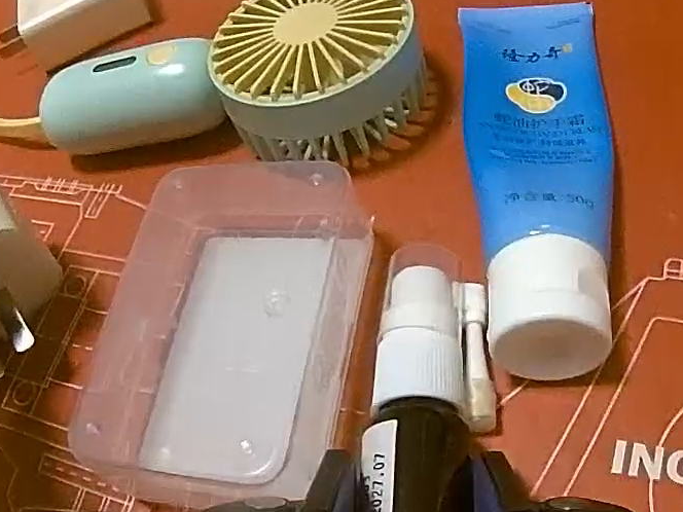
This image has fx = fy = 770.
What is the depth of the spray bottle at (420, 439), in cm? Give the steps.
Physical size ≈ 2.0 cm
Opposite edges: (363, 437), (471, 442)
Size in the image = √((471 − 363)² + (442 − 437)²) = 108 px
Depth = focal length × physical size ÷ size in the image = 770 × 2.0 ÷ 108 = 14.3 cm
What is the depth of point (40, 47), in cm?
27.2
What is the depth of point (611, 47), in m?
0.238
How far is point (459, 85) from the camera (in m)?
0.239
